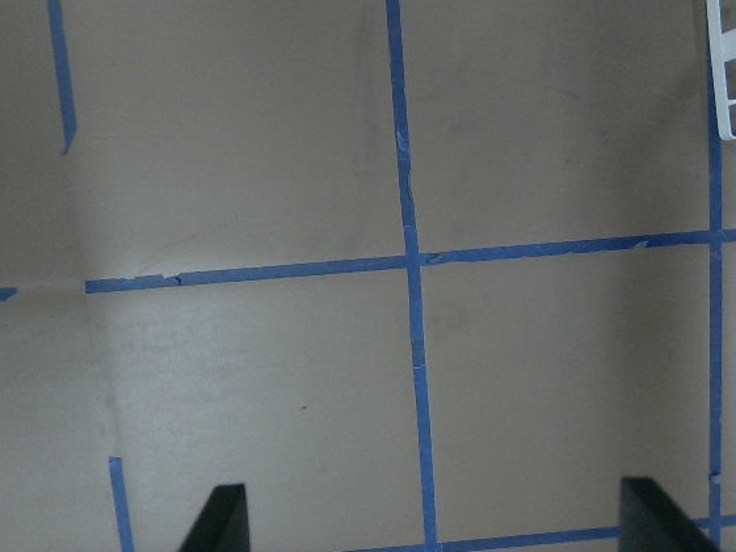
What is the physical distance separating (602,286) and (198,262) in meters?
0.314

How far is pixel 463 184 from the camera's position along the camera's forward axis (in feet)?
1.520

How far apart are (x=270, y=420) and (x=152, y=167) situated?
0.215 meters

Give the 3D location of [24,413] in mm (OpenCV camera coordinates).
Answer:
(-269, 108, 484)

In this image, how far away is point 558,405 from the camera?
1.603ft

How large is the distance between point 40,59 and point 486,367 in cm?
40.6

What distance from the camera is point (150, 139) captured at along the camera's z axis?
45.7cm

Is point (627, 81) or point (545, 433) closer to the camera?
point (627, 81)

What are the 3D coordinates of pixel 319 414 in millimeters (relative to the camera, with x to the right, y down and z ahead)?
(-39, 111, 487)

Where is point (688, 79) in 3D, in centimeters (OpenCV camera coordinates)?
(24.2, -14.9, 45.4)

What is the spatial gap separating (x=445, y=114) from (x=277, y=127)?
12.6 centimetres

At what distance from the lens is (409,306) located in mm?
476

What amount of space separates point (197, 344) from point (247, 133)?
0.547 feet

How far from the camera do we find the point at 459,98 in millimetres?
455

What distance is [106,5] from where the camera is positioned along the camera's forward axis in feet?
1.455

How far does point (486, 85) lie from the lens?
0.453 meters

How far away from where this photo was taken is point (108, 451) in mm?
490

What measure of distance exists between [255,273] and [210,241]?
4.1 cm

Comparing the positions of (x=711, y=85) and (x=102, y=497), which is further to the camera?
(x=102, y=497)

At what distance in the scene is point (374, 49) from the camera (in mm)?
449

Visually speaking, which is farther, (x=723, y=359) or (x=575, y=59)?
(x=723, y=359)
